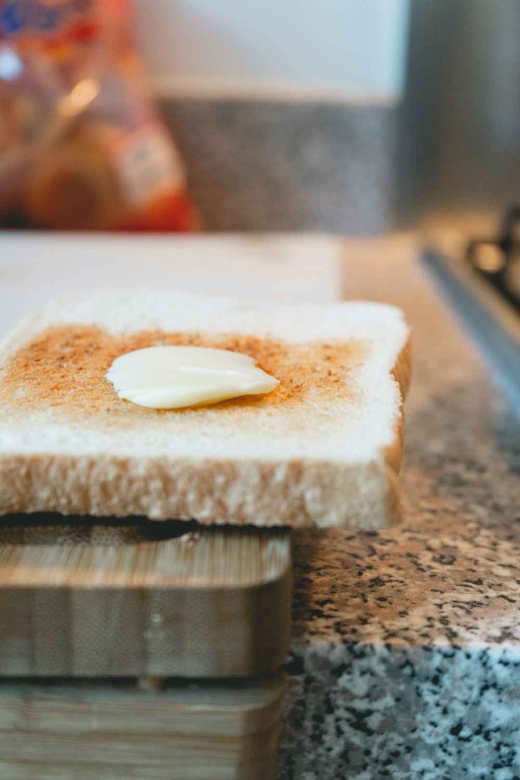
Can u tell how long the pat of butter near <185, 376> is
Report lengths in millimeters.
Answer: Around 42 mm.
